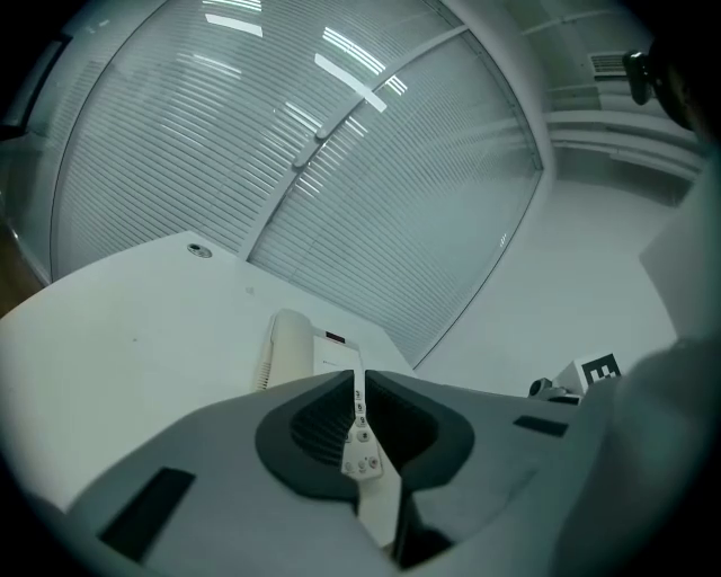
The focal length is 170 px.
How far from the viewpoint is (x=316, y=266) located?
57.2 centimetres

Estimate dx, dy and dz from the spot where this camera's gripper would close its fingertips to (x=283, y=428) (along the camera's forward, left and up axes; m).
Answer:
(-0.064, 0.035, 0.005)

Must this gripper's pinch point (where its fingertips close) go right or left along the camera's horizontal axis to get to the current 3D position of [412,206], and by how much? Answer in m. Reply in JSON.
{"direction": "right", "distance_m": 0.190}

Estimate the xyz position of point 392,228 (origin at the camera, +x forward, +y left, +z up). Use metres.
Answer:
(0.609, -0.118, 0.225)

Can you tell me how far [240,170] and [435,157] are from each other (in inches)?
26.69

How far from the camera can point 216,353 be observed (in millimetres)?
180

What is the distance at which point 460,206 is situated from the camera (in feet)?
2.190

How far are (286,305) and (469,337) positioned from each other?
995 mm

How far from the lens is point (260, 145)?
354mm

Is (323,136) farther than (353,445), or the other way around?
(323,136)

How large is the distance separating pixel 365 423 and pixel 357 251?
516 mm

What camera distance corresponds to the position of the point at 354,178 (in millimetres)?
493

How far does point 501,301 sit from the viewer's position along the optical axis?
0.834 metres

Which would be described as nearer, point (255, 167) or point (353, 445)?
point (353, 445)

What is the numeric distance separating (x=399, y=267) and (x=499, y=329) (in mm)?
708

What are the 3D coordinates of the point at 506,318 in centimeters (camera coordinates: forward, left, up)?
(78.5, -82.3, -17.1)

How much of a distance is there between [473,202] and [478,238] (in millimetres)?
199

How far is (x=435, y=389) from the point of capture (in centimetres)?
7.2

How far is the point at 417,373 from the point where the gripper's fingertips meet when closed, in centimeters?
110.4

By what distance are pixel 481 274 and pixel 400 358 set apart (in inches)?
30.12

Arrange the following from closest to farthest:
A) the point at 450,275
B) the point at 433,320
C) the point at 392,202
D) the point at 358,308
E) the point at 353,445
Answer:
1. the point at 353,445
2. the point at 392,202
3. the point at 358,308
4. the point at 450,275
5. the point at 433,320

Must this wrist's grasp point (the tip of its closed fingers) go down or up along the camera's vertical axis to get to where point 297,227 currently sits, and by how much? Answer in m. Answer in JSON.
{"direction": "up", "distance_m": 0.246}

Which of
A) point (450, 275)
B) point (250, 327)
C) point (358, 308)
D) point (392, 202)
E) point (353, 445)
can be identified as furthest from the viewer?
point (450, 275)

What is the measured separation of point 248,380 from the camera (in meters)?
0.183

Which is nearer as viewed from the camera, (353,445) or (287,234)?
(353,445)

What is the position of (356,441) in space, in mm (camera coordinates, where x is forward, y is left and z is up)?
(160, 5, -180)

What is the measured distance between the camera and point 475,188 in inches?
25.79
